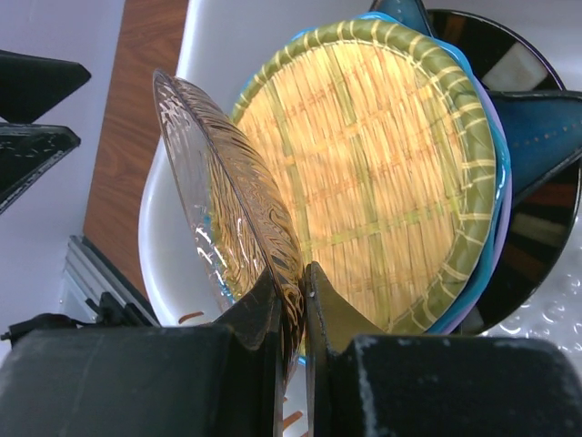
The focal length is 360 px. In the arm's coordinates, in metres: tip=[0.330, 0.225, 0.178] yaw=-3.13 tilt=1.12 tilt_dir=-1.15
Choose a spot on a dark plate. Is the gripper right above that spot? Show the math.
Dark plate: pixel (532, 250)
Spot straight below the gripper: (353, 265)
Error right in the image: about 0.073 m
Error up in the image: about 0.007 m
Image right, in the arm's axes = (cos(yaw), sin(yaw)) = (cos(-3.13), sin(-3.13)) = (-1.000, -0.012)
Image up, in the arm's axes = (-sin(yaw), cos(yaw)) = (0.012, -1.000)
Move = error right * image right + error up * image up = 0.073 * (-1.000, -0.012) + 0.007 * (0.012, -1.000) = (-0.073, -0.008) m
New position = tip + move = (0.330, 0.225) + (-0.073, -0.008) = (0.257, 0.217) m
Length of the move = sqrt((-0.073)^2 + (-0.008)^2) = 0.073 m
Lined up (within 0.02 m)? 0.073 >= 0.02, so no
